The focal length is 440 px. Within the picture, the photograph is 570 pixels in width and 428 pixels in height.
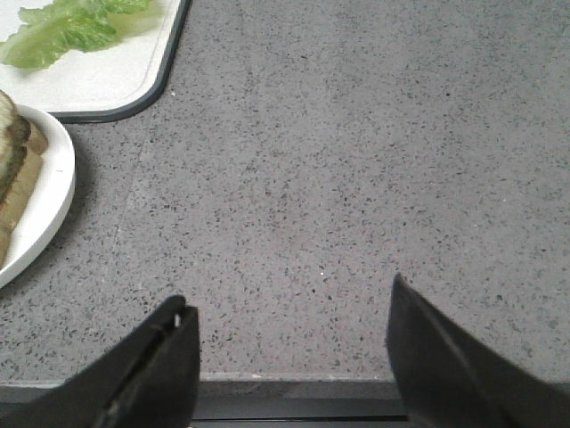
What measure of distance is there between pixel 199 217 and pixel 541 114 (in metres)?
0.261

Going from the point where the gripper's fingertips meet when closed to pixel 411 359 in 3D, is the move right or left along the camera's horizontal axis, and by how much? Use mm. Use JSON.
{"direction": "right", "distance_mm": 26}

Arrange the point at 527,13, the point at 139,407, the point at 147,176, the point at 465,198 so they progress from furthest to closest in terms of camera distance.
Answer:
1. the point at 527,13
2. the point at 147,176
3. the point at 465,198
4. the point at 139,407

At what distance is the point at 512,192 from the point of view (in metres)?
0.289

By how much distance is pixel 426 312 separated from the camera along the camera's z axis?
9.6 centimetres

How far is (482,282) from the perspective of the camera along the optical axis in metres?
0.253

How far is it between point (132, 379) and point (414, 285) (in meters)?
0.206

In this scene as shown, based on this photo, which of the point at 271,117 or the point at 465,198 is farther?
the point at 271,117

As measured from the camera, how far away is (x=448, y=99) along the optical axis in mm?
345

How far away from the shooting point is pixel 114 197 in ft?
1.005

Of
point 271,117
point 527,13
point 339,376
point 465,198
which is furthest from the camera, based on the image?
point 527,13

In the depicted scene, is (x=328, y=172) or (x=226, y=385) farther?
(x=328, y=172)

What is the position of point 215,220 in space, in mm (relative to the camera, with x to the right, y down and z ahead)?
(-44, 11, 290)

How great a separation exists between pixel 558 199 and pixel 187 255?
0.786 feet

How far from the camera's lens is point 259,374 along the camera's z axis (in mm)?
230

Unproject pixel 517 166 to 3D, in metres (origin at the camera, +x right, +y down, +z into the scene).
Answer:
(0.161, -0.025, 0.301)

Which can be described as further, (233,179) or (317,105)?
(317,105)

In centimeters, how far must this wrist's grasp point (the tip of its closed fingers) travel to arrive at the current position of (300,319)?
13.4

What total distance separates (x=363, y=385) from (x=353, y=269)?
64 mm

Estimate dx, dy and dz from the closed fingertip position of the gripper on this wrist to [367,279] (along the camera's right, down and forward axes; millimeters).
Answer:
(47, 13, 142)

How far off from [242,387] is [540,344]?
0.157 m

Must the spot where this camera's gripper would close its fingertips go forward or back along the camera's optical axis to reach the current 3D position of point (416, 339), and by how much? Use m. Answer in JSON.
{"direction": "back", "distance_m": 0.023}

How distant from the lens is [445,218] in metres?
0.280

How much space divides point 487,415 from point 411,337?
1.35 inches

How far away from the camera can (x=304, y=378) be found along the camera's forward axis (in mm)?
228

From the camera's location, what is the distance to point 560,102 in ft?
1.098

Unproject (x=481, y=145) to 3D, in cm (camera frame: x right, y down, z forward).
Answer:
(14.2, -4.1, 31.4)
